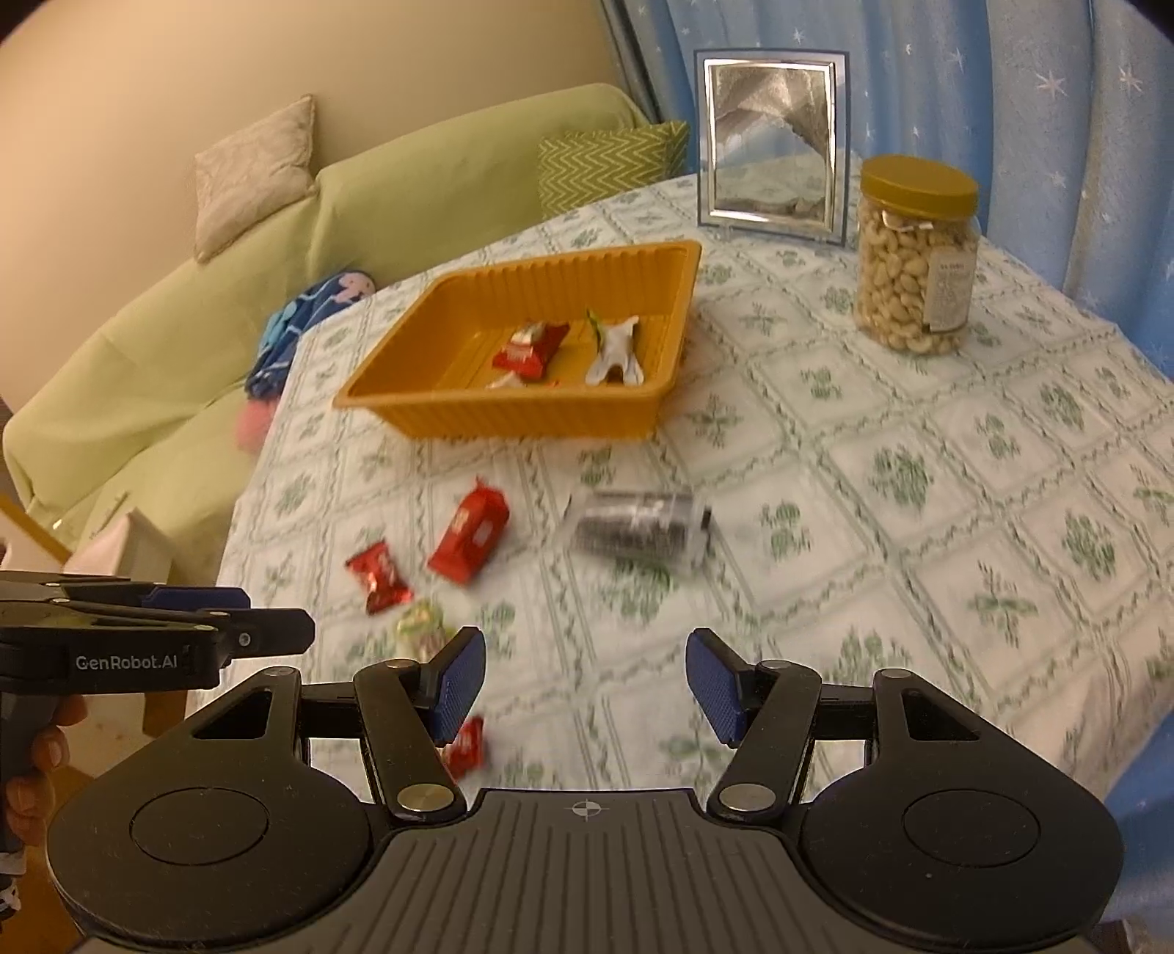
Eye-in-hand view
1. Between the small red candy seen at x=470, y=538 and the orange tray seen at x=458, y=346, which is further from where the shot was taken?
The orange tray.
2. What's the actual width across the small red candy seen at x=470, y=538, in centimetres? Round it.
3 centimetres.
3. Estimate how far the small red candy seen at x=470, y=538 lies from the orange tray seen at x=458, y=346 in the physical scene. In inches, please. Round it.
11 inches.
